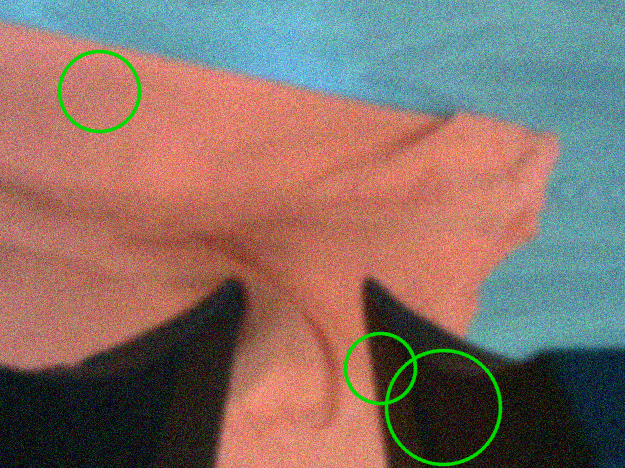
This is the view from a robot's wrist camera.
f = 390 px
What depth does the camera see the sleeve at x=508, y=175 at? 0.203 m.
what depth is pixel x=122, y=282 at 0.175 m.
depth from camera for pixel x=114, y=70 0.154 m.
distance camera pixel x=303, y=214 0.188 m.
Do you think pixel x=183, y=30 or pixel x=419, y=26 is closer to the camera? Pixel x=183, y=30.
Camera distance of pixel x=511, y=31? 0.207 m.
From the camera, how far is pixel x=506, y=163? 0.206 m.
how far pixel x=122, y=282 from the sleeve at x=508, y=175 0.199 m.
